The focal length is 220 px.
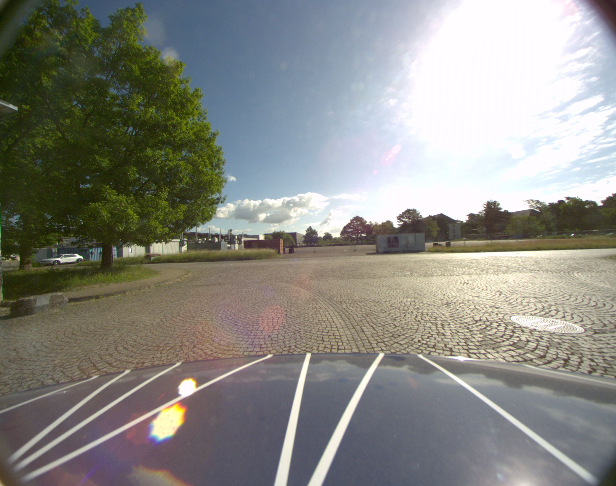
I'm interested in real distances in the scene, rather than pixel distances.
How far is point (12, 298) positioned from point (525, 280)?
16.8 meters

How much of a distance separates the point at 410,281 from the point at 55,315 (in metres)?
10.6

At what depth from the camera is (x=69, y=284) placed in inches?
326

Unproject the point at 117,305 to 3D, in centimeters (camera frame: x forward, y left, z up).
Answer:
(649, 577, -181)

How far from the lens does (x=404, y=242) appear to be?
2969 cm

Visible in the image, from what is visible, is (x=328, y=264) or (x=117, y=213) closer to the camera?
(x=117, y=213)

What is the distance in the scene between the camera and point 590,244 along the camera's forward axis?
23744 mm

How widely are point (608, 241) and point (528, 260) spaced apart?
24.5m

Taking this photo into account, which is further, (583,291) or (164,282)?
(164,282)

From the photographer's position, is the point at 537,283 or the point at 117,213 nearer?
the point at 537,283

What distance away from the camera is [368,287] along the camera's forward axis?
7.44 meters

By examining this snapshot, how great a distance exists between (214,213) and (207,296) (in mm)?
11040

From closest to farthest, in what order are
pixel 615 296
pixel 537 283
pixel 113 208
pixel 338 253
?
pixel 615 296, pixel 537 283, pixel 113 208, pixel 338 253

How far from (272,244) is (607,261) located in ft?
104

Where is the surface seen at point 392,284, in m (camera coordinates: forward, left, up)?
(7.79, -2.99, -1.40)

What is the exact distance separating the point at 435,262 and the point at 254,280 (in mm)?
11506

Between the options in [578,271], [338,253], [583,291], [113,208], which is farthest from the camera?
[338,253]

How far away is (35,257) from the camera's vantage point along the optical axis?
59.1ft

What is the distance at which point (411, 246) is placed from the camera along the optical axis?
2960 cm

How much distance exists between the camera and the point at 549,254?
54.9 feet

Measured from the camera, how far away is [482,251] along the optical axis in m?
22.8

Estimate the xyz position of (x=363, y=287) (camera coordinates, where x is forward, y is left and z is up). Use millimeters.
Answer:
(7399, -1859, -1449)

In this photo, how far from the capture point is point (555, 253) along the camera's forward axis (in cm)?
1741
